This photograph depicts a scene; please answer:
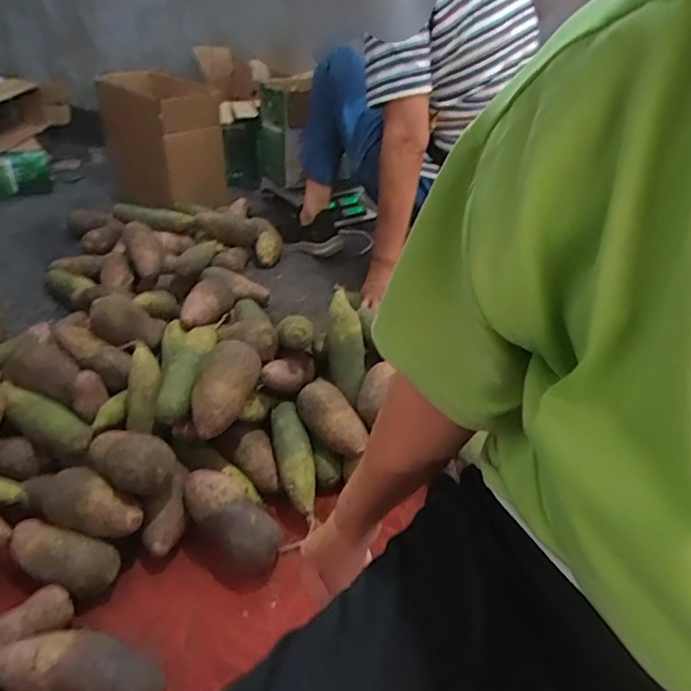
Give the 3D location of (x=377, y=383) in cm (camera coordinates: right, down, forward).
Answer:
(4.8, 5.7, 82.6)

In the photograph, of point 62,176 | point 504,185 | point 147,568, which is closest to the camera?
point 504,185

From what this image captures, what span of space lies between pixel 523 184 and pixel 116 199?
2.211 m

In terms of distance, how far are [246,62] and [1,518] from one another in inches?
71.81

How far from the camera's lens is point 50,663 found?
0.544 metres

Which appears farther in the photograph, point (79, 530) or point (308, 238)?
point (308, 238)

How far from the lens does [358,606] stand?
323mm

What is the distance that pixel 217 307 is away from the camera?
1.018m

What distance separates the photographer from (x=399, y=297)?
1.193 feet

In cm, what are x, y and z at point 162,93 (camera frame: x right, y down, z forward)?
(-47.9, -66.0, 142.4)

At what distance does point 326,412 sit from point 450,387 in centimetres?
44.6

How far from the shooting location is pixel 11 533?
0.698 metres

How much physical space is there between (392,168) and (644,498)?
2.866 feet

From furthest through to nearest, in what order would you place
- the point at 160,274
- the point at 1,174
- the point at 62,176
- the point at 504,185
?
1. the point at 62,176
2. the point at 1,174
3. the point at 160,274
4. the point at 504,185

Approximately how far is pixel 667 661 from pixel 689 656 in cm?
1.5

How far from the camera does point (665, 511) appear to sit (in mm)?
195

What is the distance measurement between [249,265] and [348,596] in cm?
111.5

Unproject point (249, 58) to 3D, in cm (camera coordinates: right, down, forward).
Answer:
(-35.7, -106.6, 201.7)

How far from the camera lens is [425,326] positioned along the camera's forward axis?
1.184 feet

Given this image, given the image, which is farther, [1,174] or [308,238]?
[1,174]

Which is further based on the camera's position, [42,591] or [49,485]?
[49,485]

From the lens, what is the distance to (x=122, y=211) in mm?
1393

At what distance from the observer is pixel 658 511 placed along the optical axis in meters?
0.197
